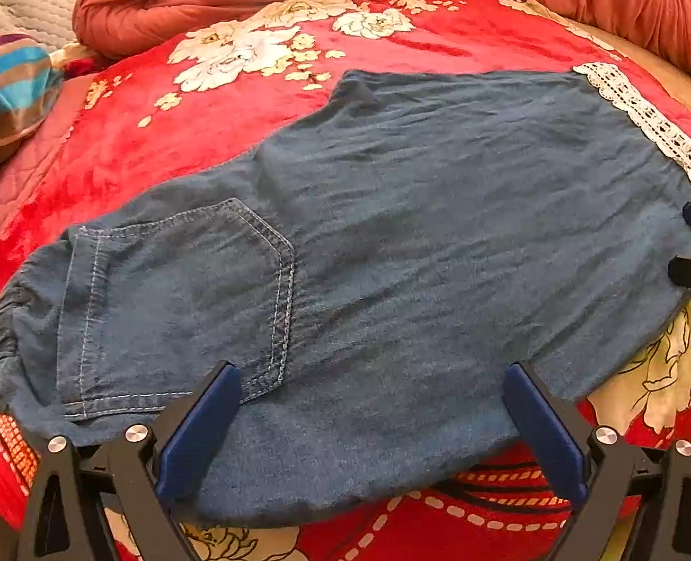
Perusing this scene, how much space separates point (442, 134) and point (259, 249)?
4.83 inches

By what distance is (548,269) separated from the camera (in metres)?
0.120

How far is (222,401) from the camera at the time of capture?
96mm

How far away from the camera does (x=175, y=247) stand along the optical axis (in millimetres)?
146

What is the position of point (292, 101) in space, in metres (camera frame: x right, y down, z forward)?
(-0.044, -0.140, 0.227)

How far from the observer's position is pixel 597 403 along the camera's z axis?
0.095 meters

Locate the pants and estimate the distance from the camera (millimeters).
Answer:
[370,268], 131 millimeters

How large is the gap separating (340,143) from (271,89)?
0.431ft

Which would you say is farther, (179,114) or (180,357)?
(179,114)

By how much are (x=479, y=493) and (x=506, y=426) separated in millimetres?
28

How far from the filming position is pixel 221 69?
0.295 meters

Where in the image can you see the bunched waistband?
(10, 321)

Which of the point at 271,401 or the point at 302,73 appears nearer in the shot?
the point at 271,401

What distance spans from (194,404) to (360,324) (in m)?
0.065

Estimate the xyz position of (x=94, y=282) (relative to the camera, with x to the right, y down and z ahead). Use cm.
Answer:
(-11.9, 0.1, 12.0)

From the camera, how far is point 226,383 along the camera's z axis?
9.9 cm

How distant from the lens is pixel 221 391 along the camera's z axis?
0.096 meters

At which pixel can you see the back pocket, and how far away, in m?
(179, 304), 0.128 m

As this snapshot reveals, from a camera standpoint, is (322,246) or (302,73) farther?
(302,73)

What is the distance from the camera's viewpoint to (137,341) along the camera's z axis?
112 mm
